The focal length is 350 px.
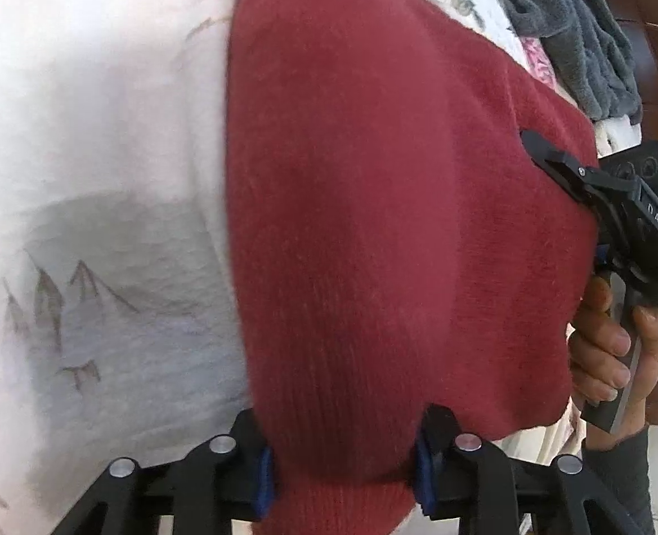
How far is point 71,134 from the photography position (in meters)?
0.089

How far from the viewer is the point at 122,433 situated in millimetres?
96

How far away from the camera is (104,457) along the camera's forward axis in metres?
0.090

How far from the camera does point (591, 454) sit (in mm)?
169

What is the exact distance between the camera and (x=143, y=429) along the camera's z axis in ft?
0.333

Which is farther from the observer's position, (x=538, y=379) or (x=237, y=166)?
(x=538, y=379)

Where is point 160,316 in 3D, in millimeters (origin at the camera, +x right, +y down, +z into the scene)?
(-59, 16, 109)

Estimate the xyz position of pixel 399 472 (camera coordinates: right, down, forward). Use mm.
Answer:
(21, 62, 91)

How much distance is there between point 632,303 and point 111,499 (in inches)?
10.99

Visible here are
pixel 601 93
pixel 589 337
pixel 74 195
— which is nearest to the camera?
pixel 74 195

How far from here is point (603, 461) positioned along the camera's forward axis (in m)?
0.156

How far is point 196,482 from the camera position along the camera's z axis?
6.4 cm

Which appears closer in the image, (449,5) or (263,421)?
(263,421)

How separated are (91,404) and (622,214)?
25.0 cm

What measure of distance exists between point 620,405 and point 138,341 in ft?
0.877

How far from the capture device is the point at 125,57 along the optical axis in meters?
0.101

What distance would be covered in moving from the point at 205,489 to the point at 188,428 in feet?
0.190

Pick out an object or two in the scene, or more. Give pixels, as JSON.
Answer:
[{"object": "dark sleeve", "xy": [625, 469]}, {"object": "bed", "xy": [34, 143]}]
